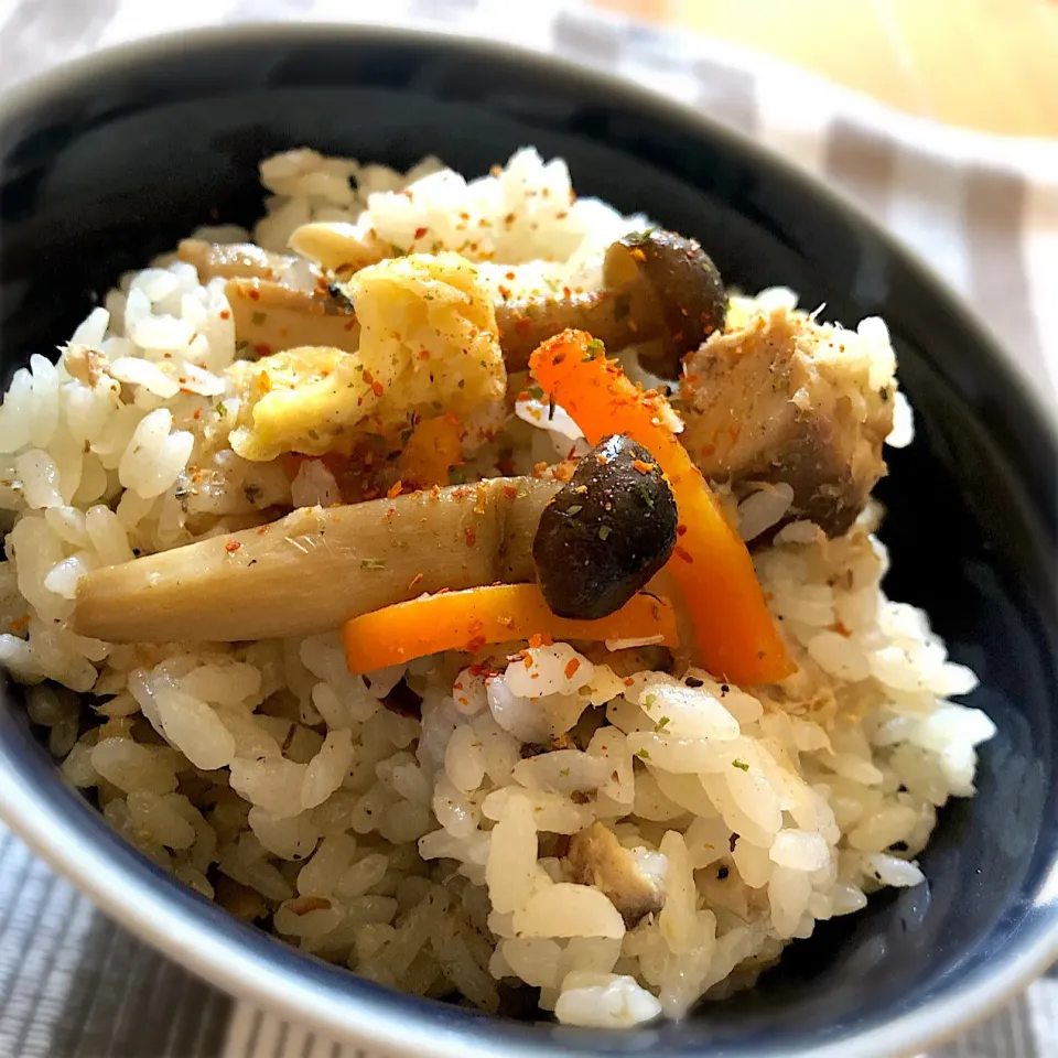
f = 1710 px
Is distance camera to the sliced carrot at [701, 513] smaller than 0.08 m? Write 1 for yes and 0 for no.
0
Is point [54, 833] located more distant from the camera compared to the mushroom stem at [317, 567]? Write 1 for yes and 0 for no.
0
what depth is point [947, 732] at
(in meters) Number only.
0.181
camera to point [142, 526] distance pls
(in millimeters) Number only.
171
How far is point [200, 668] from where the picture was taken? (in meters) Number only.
0.162
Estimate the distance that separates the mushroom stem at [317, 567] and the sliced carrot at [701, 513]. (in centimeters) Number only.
3.8
